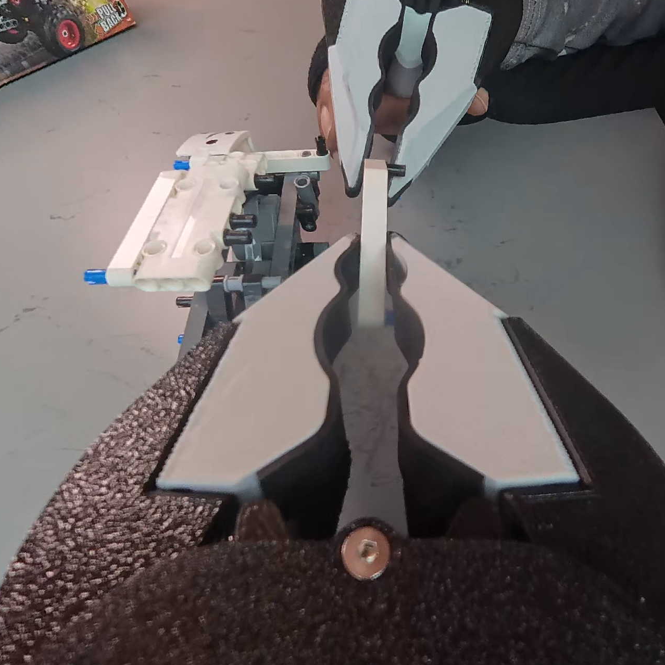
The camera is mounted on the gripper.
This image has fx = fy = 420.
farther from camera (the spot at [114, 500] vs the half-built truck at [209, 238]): The half-built truck at [209, 238]
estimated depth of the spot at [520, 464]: 2.6in
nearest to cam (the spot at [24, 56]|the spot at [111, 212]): The spot at [111, 212]
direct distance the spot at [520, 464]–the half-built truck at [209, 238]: 4.5in
